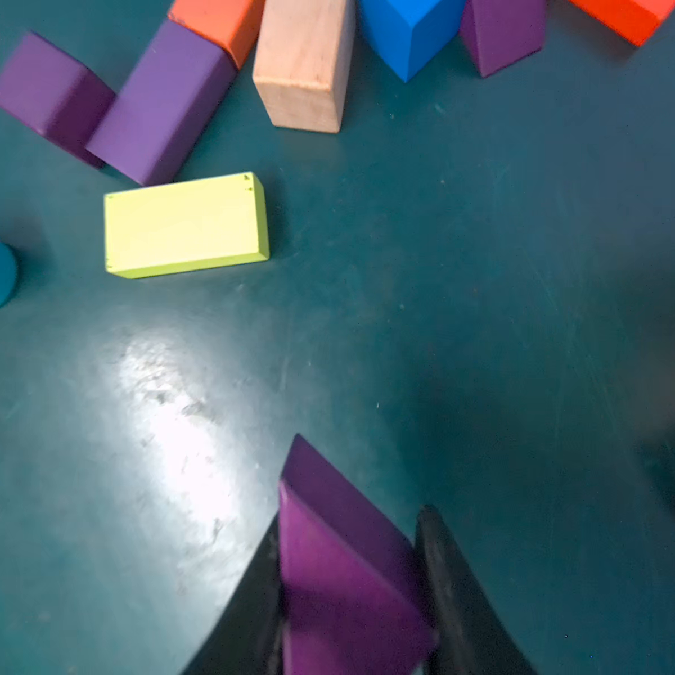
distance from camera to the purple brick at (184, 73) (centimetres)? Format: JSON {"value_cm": 15.1}
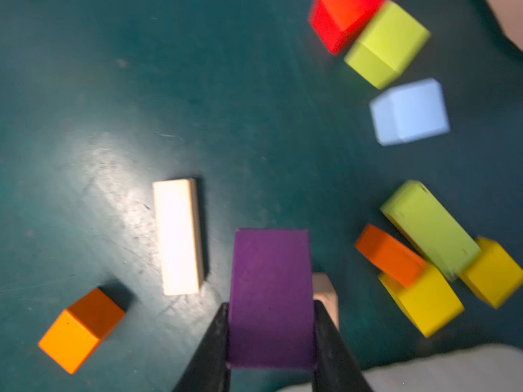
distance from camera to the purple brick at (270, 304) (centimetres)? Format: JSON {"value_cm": 8.3}
